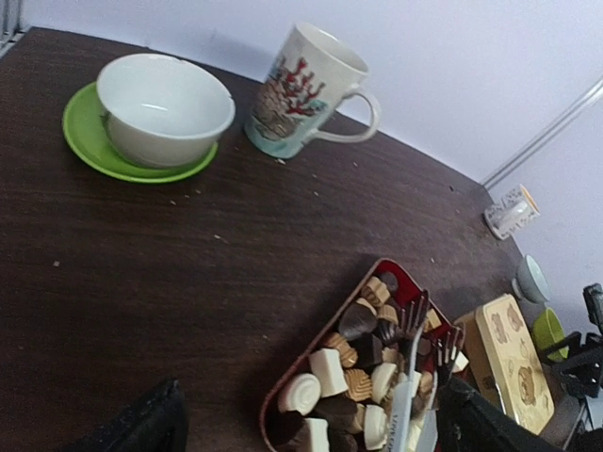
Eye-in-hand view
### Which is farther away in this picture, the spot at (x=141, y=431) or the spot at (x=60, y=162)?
the spot at (x=60, y=162)

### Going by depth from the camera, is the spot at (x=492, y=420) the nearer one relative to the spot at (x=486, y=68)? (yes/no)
yes

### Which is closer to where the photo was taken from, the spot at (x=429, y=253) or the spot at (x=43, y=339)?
the spot at (x=43, y=339)

